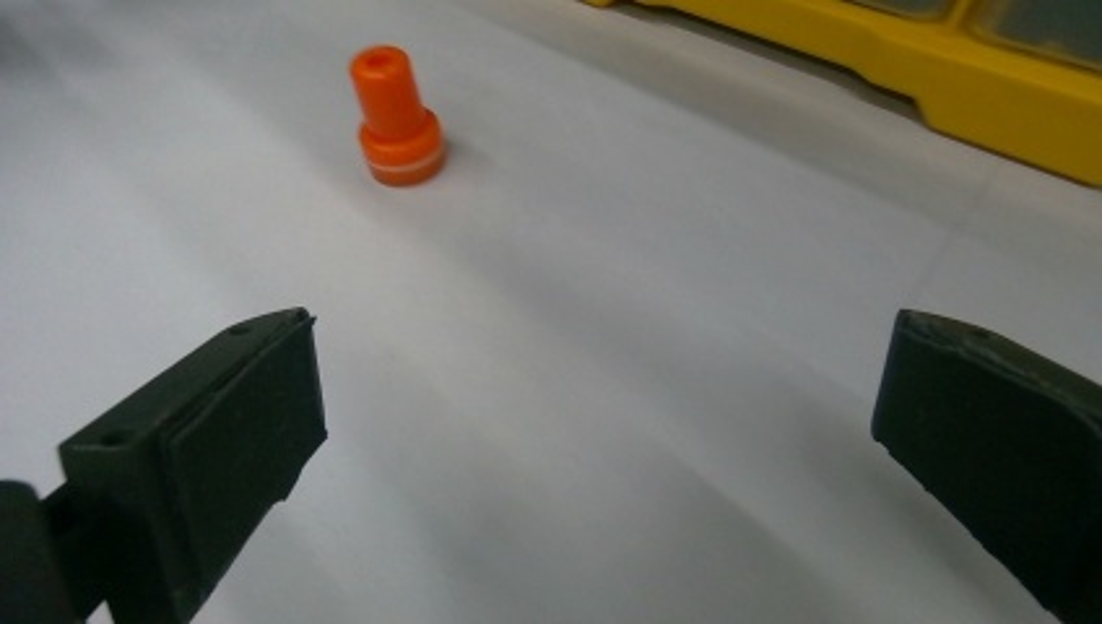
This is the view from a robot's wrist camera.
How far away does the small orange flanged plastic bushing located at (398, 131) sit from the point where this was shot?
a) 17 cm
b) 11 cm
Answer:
a
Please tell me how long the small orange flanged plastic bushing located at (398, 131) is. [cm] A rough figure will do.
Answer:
4 cm
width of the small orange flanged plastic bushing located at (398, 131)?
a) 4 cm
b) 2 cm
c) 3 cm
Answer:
b
